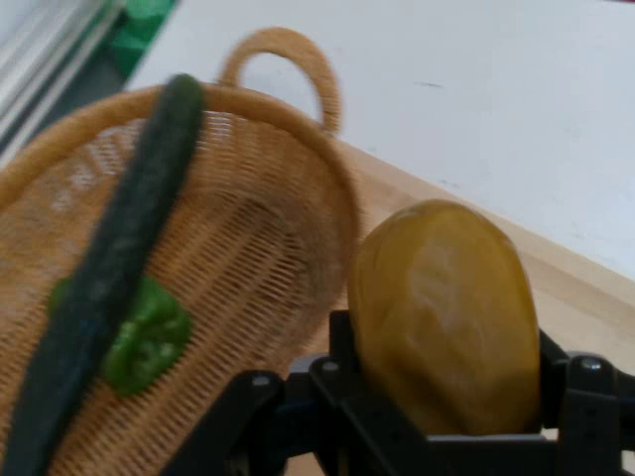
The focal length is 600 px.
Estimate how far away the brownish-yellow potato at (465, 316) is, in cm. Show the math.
Actual size: about 4.7 cm
Opposite edges: (350, 321), (535, 314)
Apparent size = sqrt((535 - 350)^2 + (321 - 314)^2) = 185 px
Distance from the camera = focal length * actual size / apparent size = 600 * 4.7 / 185 = 15.2 cm
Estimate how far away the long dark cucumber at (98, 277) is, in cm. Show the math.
Actual size: about 3.5 cm
Opposite edges: (76, 267), (134, 295)
Apparent size = sqrt((134 - 76)^2 + (295 - 267)^2) = 64 px
Distance from the camera = focal length * actual size / apparent size = 600 * 3.5 / 64 = 32.8 cm
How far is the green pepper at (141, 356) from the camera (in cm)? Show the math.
Actual size: about 7.3 cm
Opposite edges: (123, 396), (171, 295)
Apparent size = sqrt((171 - 123)^2 + (396 - 295)^2) = 112 px
Distance from the camera = focal length * actual size / apparent size = 600 * 7.3 / 112 = 39.1 cm
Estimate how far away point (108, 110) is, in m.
0.468
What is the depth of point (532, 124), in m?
0.536
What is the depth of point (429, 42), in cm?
61.2
